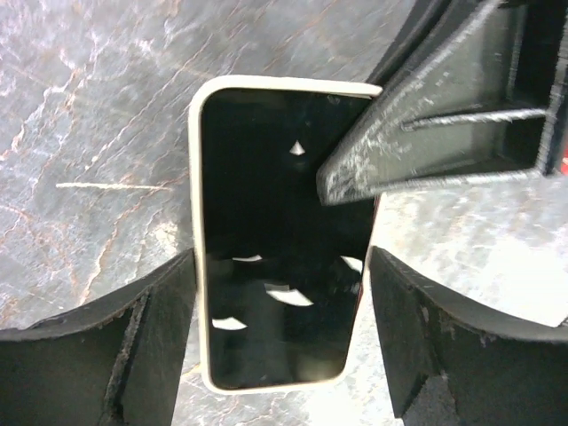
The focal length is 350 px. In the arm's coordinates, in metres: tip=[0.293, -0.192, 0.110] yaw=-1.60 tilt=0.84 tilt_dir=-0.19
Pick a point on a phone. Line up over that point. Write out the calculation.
Phone: pixel (280, 256)
Going straight down, the gripper lands at: (285, 257)
Offset right in the image ≈ -0.003 m
Offset up in the image ≈ 0.002 m
Image right, in the arm's axes = (cos(yaw), sin(yaw)) = (cos(-1.60), sin(-1.60)) = (-0.029, -1.000)
Image up, in the arm's axes = (-sin(yaw), cos(yaw)) = (1.000, -0.029)
Move = offset right × image right + offset up × image up = -0.003 × (-0.029, -1.000) + 0.002 × (1.000, -0.029) = (0.002, 0.003) m
Target = tip + move = (0.293, -0.192) + (0.002, 0.003) = (0.295, -0.189) m
Length of the move = √(0.002² + 0.003²) = 0.004 m
Lined up before moving (within 0.02 m)? 0.004 < 0.02, so yes
